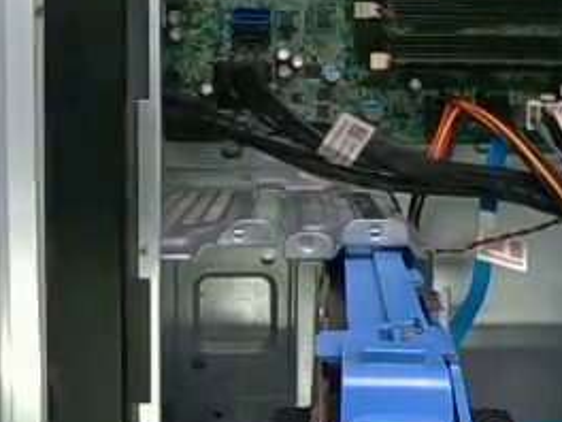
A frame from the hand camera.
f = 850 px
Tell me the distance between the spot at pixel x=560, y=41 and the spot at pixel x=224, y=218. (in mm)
170
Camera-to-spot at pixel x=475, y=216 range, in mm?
330
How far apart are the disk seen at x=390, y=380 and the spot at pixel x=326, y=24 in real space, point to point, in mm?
243
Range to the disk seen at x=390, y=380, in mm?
134
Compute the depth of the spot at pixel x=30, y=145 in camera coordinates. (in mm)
384
